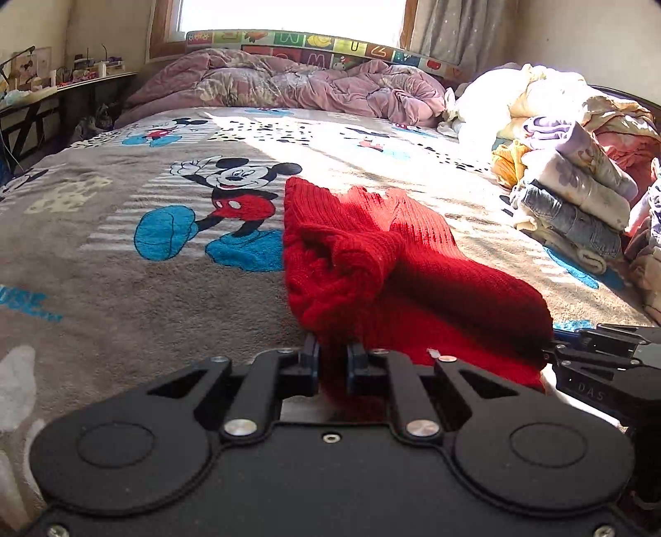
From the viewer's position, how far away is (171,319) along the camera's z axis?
176 millimetres

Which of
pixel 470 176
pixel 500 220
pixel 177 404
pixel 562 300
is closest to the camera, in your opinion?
pixel 177 404

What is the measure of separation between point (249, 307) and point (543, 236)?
42.1cm

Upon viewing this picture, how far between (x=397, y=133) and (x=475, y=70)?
4.646 ft

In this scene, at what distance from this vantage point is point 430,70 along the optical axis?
1.24 m

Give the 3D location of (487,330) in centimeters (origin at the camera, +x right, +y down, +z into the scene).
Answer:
(9.7, 4.0, 17.2)

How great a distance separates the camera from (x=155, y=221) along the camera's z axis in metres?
0.25

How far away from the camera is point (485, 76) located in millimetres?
1052

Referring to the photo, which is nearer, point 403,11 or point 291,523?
point 291,523

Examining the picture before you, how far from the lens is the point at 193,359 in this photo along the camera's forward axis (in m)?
0.16

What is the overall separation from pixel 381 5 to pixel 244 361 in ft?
6.41

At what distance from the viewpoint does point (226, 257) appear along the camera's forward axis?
0.750 feet

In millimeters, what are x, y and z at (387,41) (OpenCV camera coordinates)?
(311, -1261, 1378)

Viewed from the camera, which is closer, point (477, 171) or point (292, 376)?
point (292, 376)

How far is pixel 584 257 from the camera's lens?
1.157 ft

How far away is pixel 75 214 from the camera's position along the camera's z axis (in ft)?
0.77

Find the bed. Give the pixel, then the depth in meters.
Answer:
[124, 288], 0.184 meters
